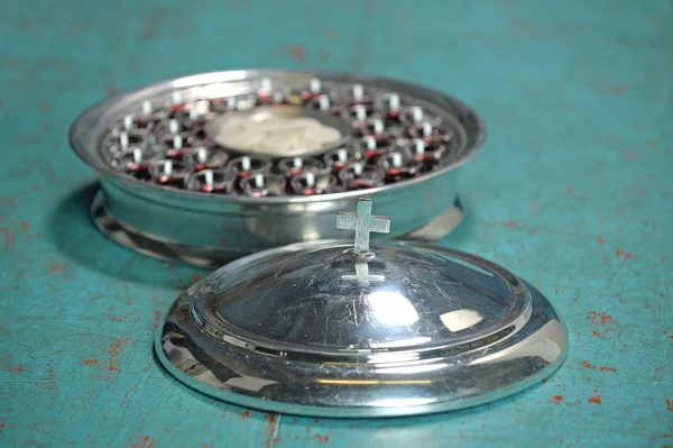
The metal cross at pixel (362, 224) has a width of 3cm.
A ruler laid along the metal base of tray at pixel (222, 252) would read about 27cm.
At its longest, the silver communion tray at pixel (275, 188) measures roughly 30cm.
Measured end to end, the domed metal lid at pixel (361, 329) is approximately 25cm.
